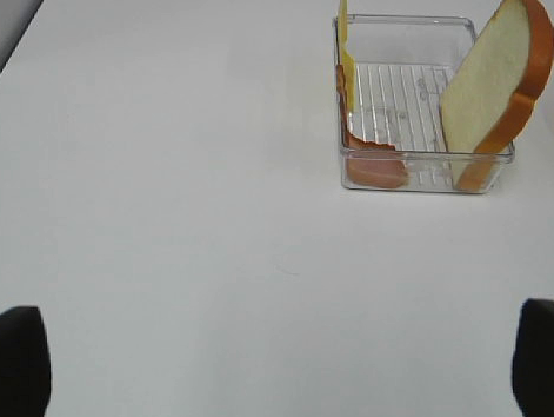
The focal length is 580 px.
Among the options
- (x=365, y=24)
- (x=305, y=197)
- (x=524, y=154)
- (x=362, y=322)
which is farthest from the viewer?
(x=365, y=24)

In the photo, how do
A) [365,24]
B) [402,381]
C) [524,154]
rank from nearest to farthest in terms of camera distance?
[402,381] < [524,154] < [365,24]

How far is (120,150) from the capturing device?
0.496 metres

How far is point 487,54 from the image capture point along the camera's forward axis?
1.503 feet

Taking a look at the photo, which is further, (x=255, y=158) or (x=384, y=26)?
(x=384, y=26)

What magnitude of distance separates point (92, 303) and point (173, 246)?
0.069 metres

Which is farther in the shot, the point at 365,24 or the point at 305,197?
the point at 365,24

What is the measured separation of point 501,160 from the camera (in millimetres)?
437

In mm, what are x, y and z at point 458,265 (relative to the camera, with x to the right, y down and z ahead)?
(134, 42, 431)

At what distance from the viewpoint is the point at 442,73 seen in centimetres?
57.8

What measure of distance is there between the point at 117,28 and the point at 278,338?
0.391 m

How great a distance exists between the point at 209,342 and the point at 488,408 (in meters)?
0.179

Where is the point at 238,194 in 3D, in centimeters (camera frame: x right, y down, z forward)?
(-3.1, -1.1, 46.8)

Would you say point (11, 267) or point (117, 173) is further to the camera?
point (117, 173)

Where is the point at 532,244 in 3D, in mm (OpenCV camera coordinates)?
(195, 27, 446)

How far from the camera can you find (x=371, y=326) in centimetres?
39.5

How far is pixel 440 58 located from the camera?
1.909 ft

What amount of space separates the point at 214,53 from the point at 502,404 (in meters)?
0.410

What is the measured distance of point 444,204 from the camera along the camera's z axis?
468 mm

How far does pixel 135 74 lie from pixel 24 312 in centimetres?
48.1

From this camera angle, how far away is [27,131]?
0.507 metres

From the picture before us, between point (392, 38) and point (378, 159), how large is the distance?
0.182 meters

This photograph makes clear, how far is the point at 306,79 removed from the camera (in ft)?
1.857
